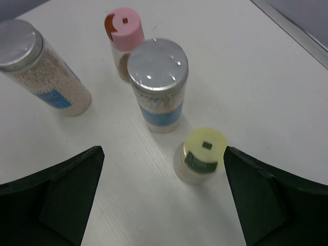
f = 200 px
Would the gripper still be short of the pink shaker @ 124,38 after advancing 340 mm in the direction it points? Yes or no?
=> No.
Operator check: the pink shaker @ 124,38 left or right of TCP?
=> Left, as far as I can tell.
